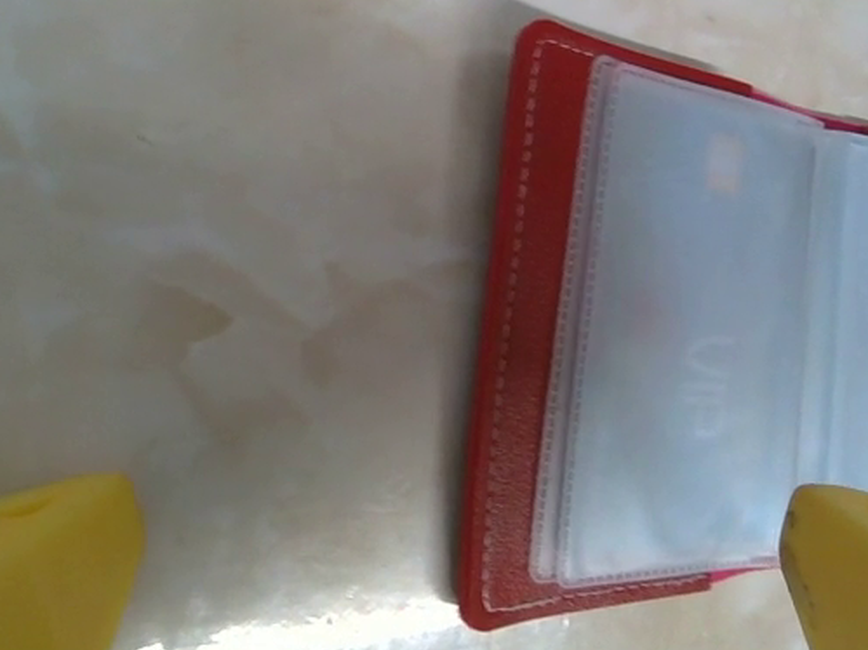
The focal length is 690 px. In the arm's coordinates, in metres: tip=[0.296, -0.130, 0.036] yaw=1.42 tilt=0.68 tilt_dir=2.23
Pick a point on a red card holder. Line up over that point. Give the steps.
Red card holder: pixel (500, 593)
Going straight down, the gripper lands at: (393, 471)
Error right in the picture ≈ 0.016 m
Error up in the picture ≈ -0.022 m
Picture right, in the arm's axes = (cos(yaw), sin(yaw)) = (cos(1.42), sin(1.42)) = (0.150, 0.989)
Picture up, in the arm's axes = (-sin(yaw), cos(yaw)) = (-0.989, 0.150)
Move = error right × picture right + error up × picture up = 0.016 × (0.150, 0.989) + (-0.022) × (-0.989, 0.150) = (0.024, 0.013) m
Goal = tip + move = (0.296, -0.130) + (0.024, 0.013) = (0.320, -0.117) m
Length of the move = √(0.024² + 0.013²) = 0.027 m
Lined up before moving (within 0.02 m)? 0.027 ≥ 0.02, so no
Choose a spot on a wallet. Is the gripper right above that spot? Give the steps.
Wallet: pixel (736, 310)
Going straight down, the gripper lands at: (393, 471)
Error right in the picture ≈ 0.068 m
Error up in the picture ≈ 0.026 m
Picture right, in the arm's axes = (cos(yaw), sin(yaw)) = (cos(1.42), sin(1.42)) = (0.150, 0.989)
Picture up, in the arm's axes = (-sin(yaw), cos(yaw)) = (-0.989, 0.150)
Move = error right × picture right + error up × picture up = 0.068 × (0.150, 0.989) + 0.026 × (-0.989, 0.150) = (-0.016, 0.071) m
Goal = tip + move = (0.296, -0.130) + (-0.016, 0.071) = (0.280, -0.059) m
Length of the move = √((-0.016)² + 0.071²) = 0.073 m
Lined up (within 0.02 m)? 0.073 ≥ 0.02, so no
